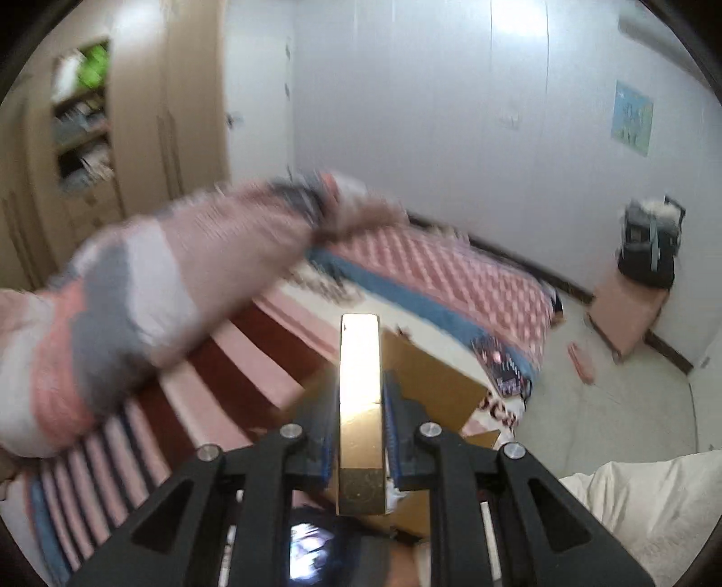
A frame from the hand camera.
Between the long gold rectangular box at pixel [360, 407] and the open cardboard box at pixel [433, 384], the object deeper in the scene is the open cardboard box.
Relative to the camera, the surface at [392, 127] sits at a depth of 189.7 cm.
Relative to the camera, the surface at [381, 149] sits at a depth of 207.5 cm.
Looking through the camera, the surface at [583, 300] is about 156.0 cm away.
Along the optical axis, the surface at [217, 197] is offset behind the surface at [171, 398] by 35.0 cm.
